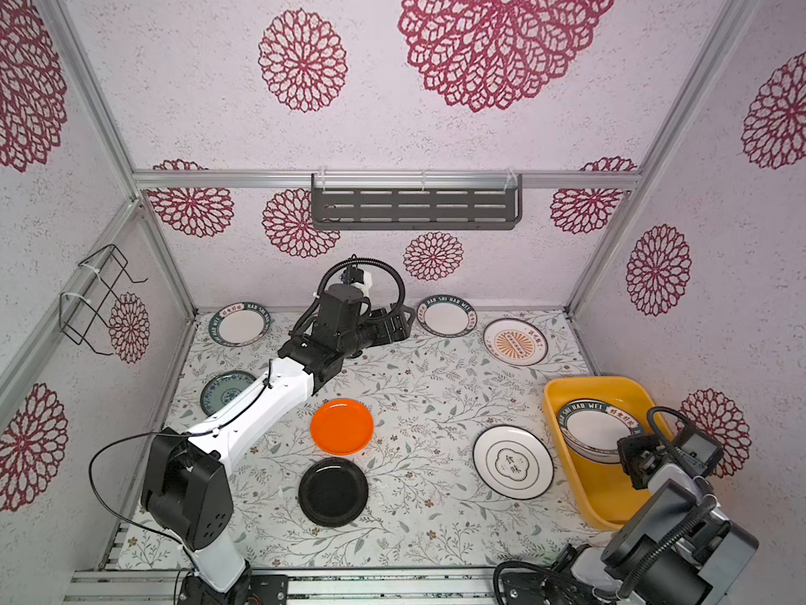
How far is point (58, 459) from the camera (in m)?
0.748
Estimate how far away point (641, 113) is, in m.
0.867
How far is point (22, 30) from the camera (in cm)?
66.9
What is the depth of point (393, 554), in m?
0.807
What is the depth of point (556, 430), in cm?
90.9
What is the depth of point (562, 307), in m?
1.283
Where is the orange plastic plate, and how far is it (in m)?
(340, 426), 0.989 m
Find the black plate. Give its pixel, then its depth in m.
(333, 492), 0.876 m
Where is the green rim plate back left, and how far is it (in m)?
(233, 325), 1.206 m
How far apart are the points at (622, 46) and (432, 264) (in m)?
0.605
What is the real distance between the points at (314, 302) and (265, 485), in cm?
48.4
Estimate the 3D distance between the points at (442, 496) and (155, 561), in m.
0.595
